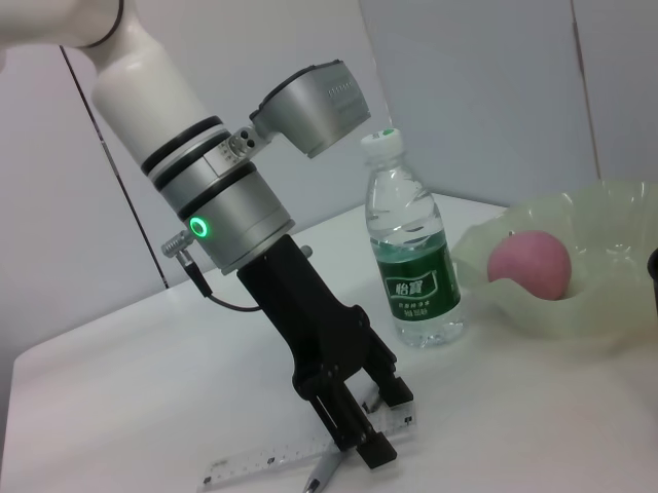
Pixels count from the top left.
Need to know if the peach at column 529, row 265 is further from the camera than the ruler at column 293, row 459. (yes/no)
yes
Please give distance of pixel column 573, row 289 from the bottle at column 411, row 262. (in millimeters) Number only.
151
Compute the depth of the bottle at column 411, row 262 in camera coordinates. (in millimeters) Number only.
487
